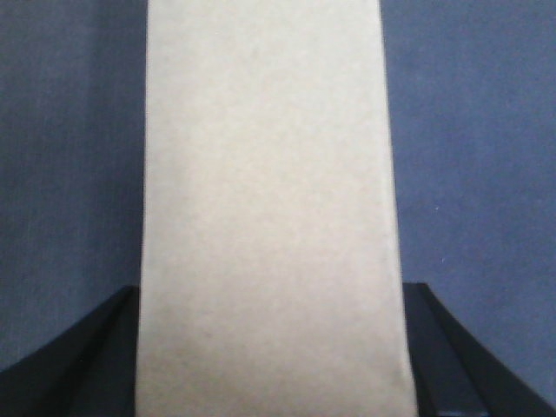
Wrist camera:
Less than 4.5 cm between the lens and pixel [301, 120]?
No.

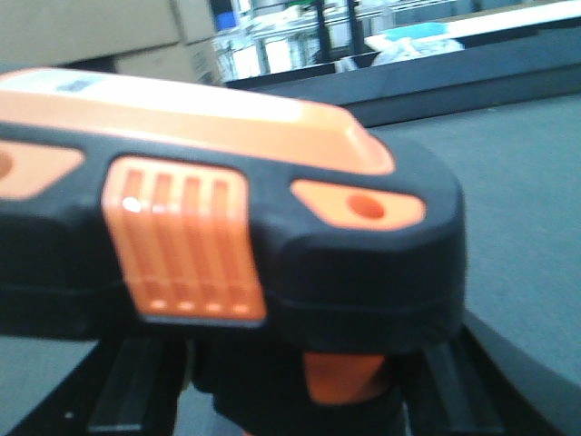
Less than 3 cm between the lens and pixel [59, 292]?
No.

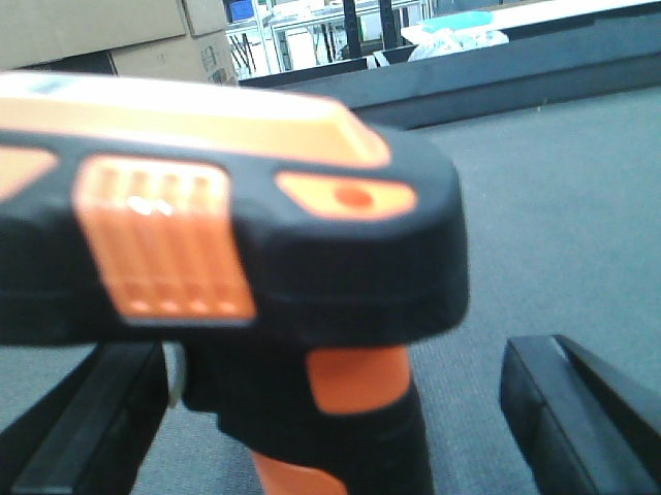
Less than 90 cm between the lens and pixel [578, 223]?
Yes.

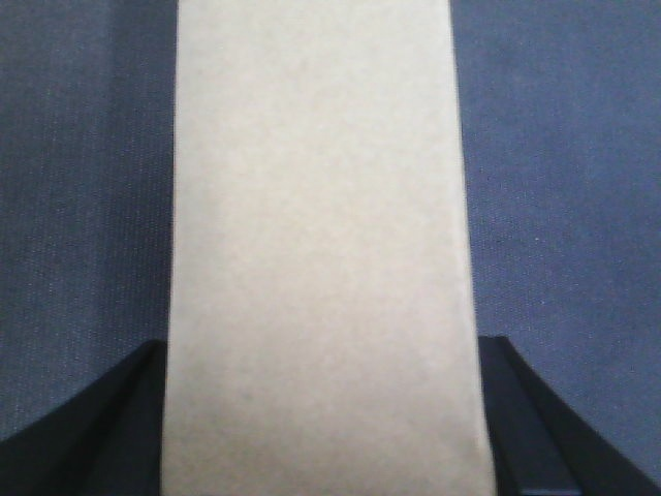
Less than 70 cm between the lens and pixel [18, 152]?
Yes.

